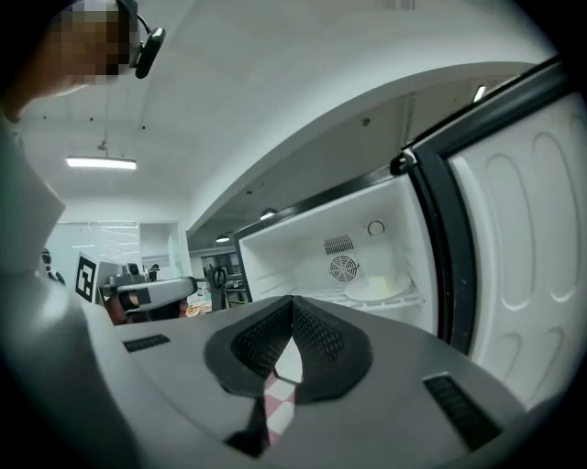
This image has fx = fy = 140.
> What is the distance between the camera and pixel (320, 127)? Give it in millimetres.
1098 millimetres
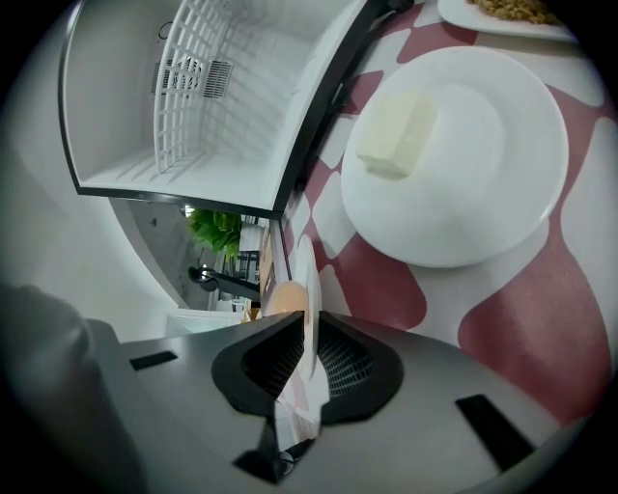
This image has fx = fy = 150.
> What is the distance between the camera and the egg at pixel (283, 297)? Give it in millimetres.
141 millimetres
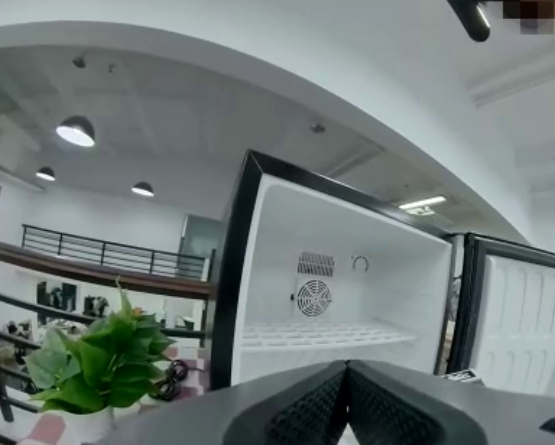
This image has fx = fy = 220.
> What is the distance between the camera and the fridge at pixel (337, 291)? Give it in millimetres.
476 millimetres
